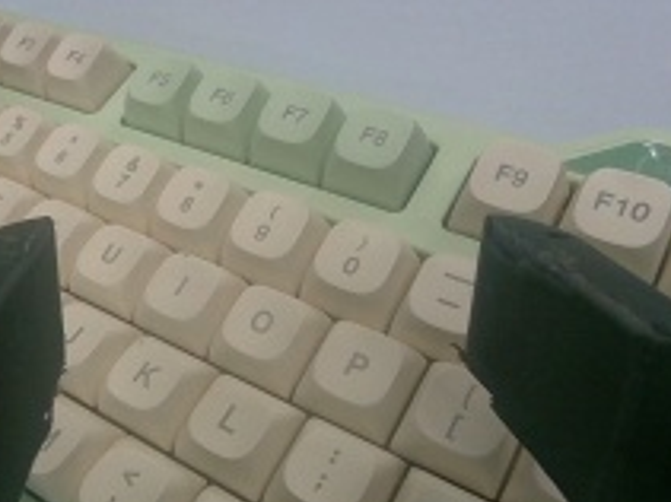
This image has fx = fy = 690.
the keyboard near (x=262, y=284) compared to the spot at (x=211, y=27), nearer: the keyboard near (x=262, y=284)
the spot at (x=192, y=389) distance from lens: 11.9 centimetres
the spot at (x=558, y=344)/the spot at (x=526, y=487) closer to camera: the spot at (x=558, y=344)
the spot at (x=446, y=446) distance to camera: 10.9 centimetres
